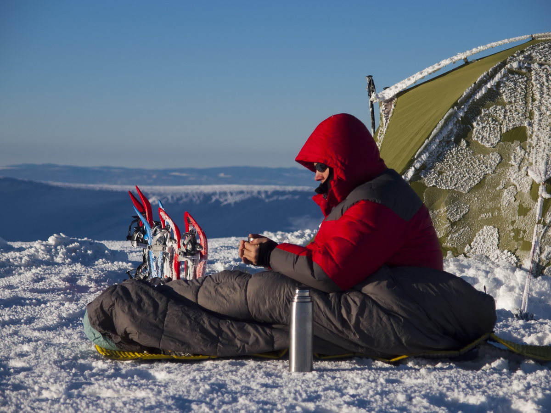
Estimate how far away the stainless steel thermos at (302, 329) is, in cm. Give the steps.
Opposite edges: (300, 286), (300, 372)
Physical size across the view: about 31.3 cm
Size in pixels = 372 - 286 = 86 px
Focal length: about 1900 px
Distance = focal length * physical size / size in pixels = 1900 * 31.3 / 86 = 691.5 cm
